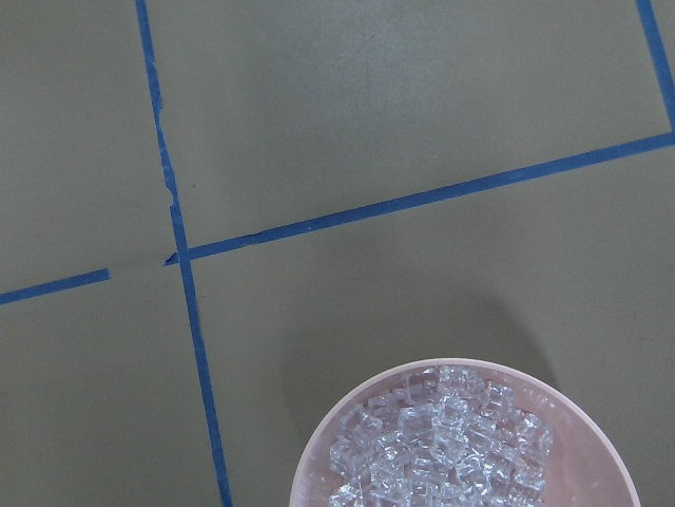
1. Point x=146, y=228 vs point x=403, y=470, which is nearer the lens?
Point x=403, y=470
2. Please tell me the depth of point x=379, y=239 as seen from the camera. Round it.
40 centimetres
3. Check if point x=359, y=440 is closer to camera than point x=178, y=201. True or false?
True
4. Roughly how far is point x=359, y=440 from point x=178, y=201 in the actual scene? Round it.
25 centimetres
5. the depth at point x=114, y=221? Round it.
44 centimetres
6. camera to point x=90, y=263 distance pls
Round it.
44 centimetres
